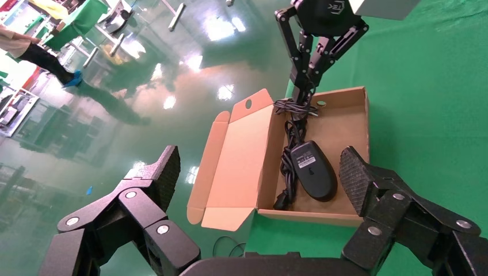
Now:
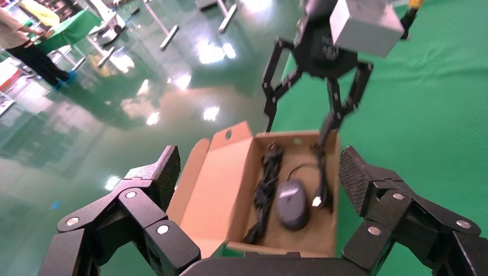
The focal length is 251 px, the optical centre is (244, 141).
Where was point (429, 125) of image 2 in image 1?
[470, 70]
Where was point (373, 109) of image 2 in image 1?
[403, 60]
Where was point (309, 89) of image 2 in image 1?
hidden
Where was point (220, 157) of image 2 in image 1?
[242, 128]
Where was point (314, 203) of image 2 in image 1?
hidden
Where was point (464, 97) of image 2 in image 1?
out of view
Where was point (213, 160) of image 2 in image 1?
[235, 131]
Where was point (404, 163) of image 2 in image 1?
[442, 113]
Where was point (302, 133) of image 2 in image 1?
[326, 95]
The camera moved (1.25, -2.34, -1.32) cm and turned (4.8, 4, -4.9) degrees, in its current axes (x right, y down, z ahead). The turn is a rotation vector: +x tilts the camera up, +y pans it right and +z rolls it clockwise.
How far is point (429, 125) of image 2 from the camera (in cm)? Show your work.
Match in image 1: (470, 70)
Lens distortion: small
Without the rotation = (470, 70) rotated by (-4.8, -4, 4.9) degrees = (441, 113)
Parallax in x = 441 - 429 = 12 px
Pixels from centre = 441 - 244 = 197 px
Depth = (focal length × move right - pixels from centre × move ahead) / parallax = (251 × 1.25 - 197 × (-1.32)) / 12 = (313.75 - (-260.04)) / 12 = 573.79 / 12 = 47.8 cm
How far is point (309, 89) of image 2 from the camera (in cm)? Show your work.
Match in image 1: hidden, so can't triangulate
Estimated depth ≈ 66.0 cm
